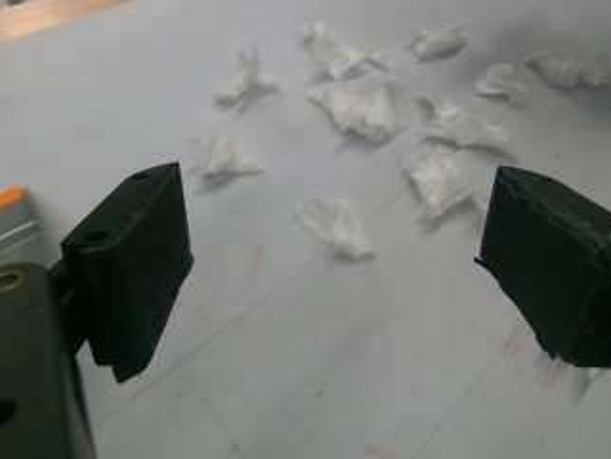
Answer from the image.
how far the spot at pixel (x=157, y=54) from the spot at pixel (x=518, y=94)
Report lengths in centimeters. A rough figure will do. 27 cm.
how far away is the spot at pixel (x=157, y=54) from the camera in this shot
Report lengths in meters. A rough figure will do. 0.32 m.
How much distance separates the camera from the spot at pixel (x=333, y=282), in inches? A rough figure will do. 8 in.
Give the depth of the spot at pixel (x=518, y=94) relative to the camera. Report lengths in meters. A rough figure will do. 0.30 m.
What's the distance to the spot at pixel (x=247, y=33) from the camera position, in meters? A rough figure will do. 0.34 m.
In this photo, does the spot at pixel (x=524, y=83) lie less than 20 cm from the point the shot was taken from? No.
